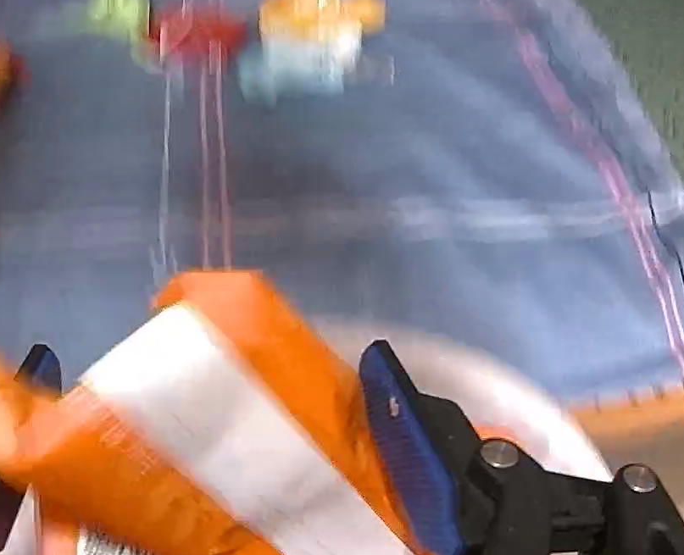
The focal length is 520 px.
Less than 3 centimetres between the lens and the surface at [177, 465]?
No

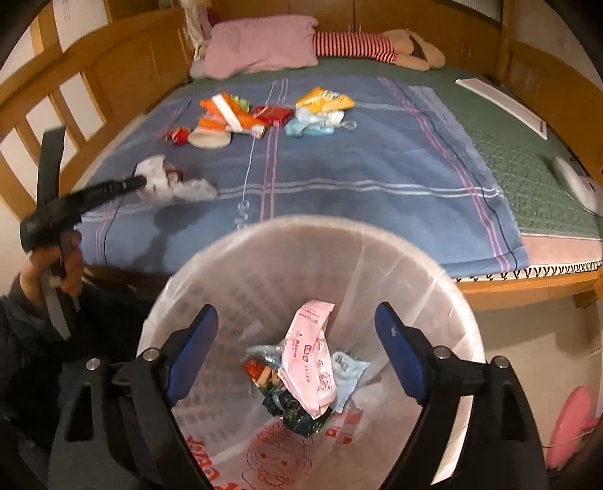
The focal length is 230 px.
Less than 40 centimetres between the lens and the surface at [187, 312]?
Yes

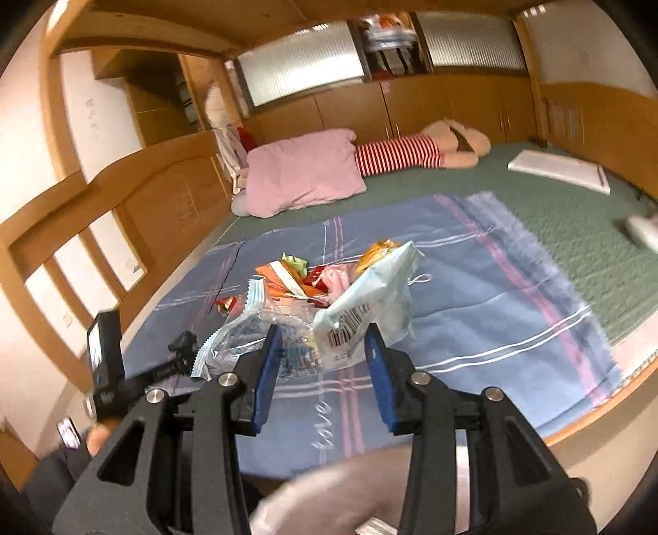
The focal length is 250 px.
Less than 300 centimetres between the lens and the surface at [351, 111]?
Yes

